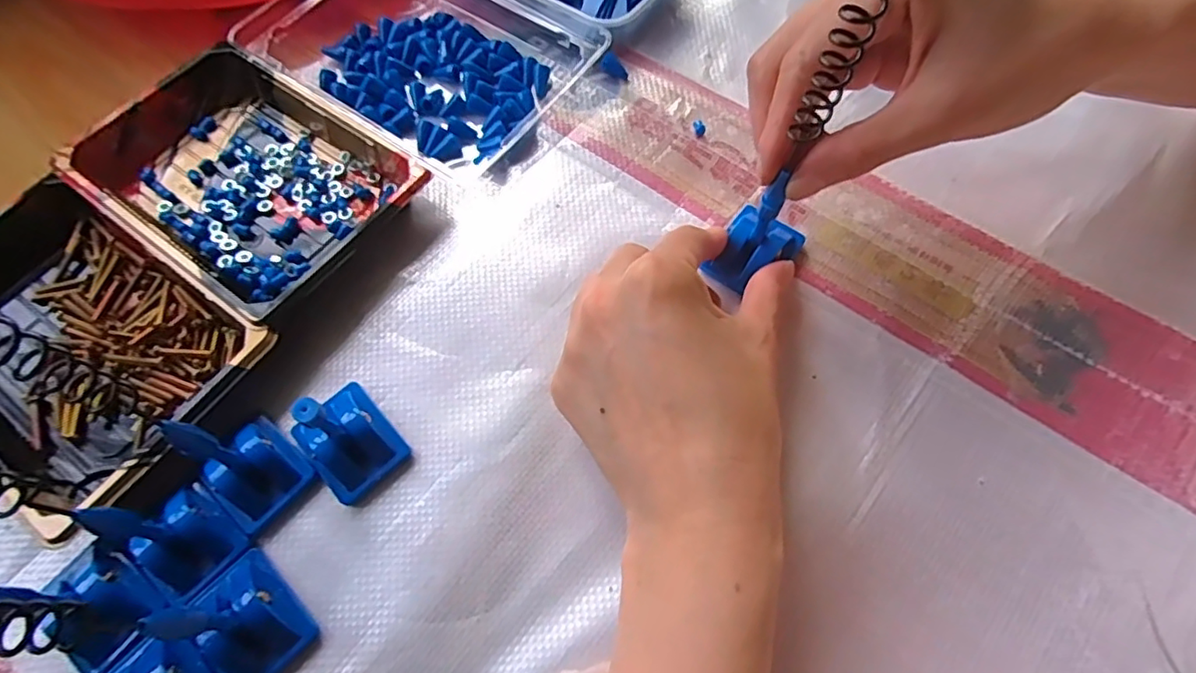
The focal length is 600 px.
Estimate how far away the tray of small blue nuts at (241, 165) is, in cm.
30.5
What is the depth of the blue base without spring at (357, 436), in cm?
25.0
